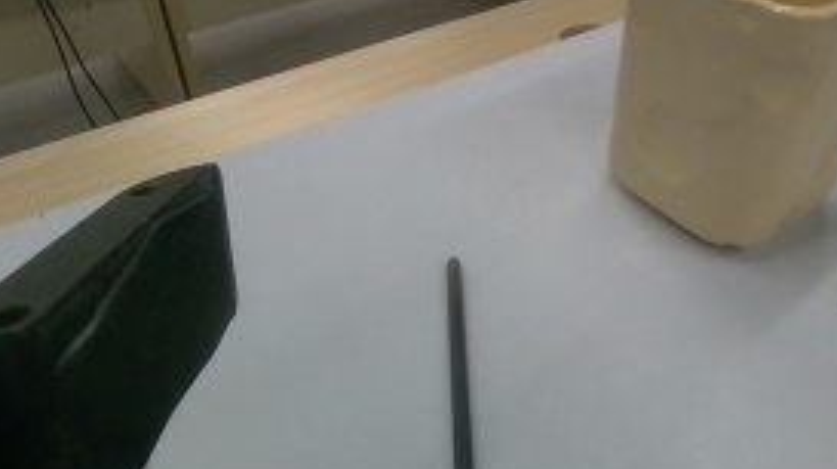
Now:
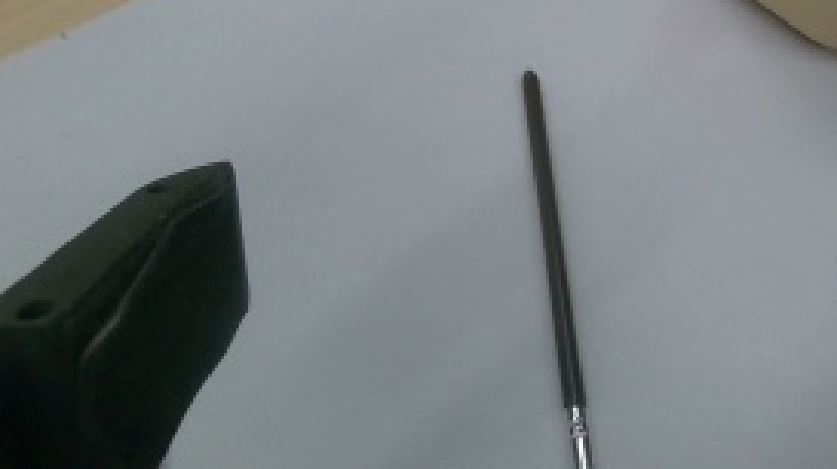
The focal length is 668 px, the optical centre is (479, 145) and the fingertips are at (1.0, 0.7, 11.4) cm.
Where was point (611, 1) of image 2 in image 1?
[530, 206]
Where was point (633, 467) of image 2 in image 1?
out of view
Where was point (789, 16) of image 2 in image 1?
[679, 218]
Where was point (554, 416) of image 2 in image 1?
out of view
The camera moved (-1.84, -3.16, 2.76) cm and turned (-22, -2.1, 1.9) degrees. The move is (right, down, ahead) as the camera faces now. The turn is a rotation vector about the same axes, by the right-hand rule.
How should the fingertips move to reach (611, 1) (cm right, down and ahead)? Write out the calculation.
Same point in image 1: (530, 206)
Lens distortion: small
With the camera's turn undone = (530, 206) rotated by (22, 2.1, -1.9) degrees = (555, -59)
Parallax in y = -59 - 1 = -60 px
Pixels from centre = -59 - 145 = -204 px
Depth = (focal length * move down - pixels from centre * move ahead) / parallax = (668 * (-3.16) - (-204) * 2.76) / (-60) = (-2110.88 - (-563.04)) / (-60) = -1547.84 / (-60) = 25.8 cm
Right of the camera = (x - centre x) * depth / focal length = (611 - 479) * 25.8 / 668 = 5.1 cm
Down from the camera = (y - centre y) * depth / focal length = (1 - 145) * 25.8 / 668 = -5.6 cm
Offset = (right, down, depth) - fingertips = (5.1, -5.6, 25.8) - (1.0, 0.7, 11.4) = (4.1, -6.3, 14.4) cm
Would the fingertips close on that exact spot? no
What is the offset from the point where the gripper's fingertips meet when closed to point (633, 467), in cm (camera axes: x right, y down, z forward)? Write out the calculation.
Same point in image 1: out of view, so can't triangulate
Depth by eye ~ 16.9 cm
Right of the camera = (x - centre x) * depth / focal length = (633 - 479) * 16.9 / 668 = 3.9 cm
Down from the camera = (y - centre y) * depth / focal length = (467 - 145) * 16.9 / 668 = 8.1 cm
Offset = (right, down, depth) - fingertips = (3.9, 8.1, 16.9) - (1.0, 0.7, 11.4) = (2.9, 7.4, 5.5) cm
Would the fingertips close on that exact spot? no
